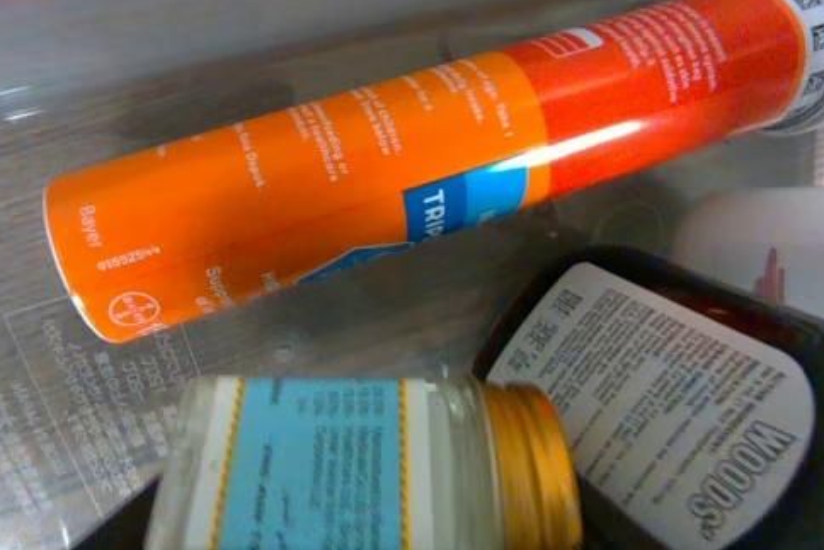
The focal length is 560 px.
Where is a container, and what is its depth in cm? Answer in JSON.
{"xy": [373, 479], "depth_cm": 6.4}
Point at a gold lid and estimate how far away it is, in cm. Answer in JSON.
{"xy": [540, 491], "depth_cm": 6.8}
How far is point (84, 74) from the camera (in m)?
0.10
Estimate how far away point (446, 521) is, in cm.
6.2
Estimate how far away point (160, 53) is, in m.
0.10
